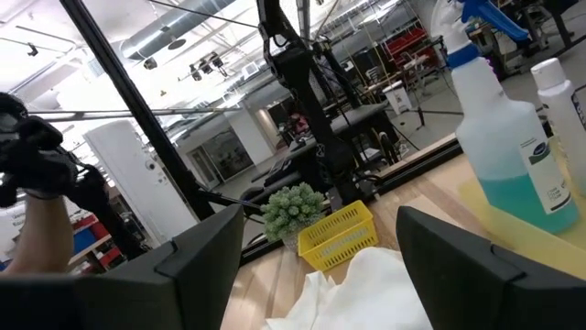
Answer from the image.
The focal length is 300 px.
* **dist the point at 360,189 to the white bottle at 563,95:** 46 cm
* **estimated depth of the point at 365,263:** 43 cm
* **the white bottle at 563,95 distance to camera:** 35 cm
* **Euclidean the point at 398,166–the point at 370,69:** 454 cm
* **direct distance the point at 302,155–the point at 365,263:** 74 cm
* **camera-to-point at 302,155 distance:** 114 cm
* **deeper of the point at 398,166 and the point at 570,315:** The point at 398,166
